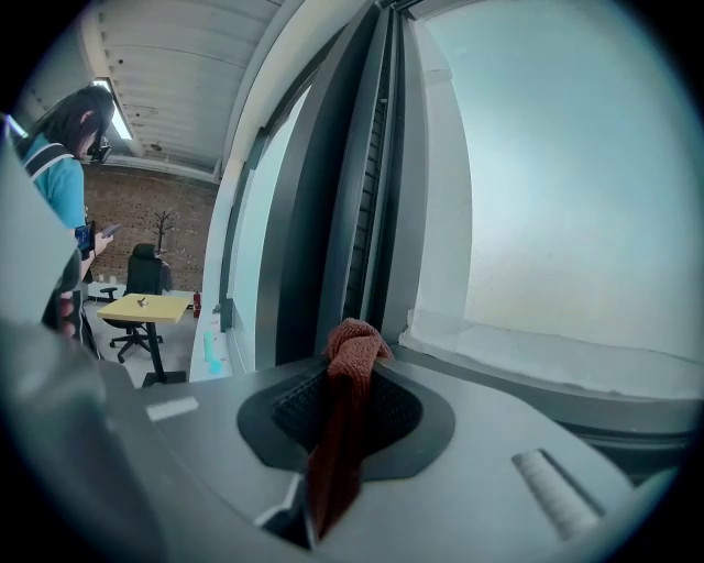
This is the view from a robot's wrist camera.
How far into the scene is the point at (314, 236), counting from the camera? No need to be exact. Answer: 0.13 m
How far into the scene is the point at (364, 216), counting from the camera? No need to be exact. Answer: 0.12 m
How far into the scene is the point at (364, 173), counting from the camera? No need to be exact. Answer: 0.11 m
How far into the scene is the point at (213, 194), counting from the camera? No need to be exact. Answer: 2.62 m
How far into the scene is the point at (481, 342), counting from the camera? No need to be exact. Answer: 0.11 m
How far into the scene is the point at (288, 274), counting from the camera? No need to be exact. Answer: 0.12 m
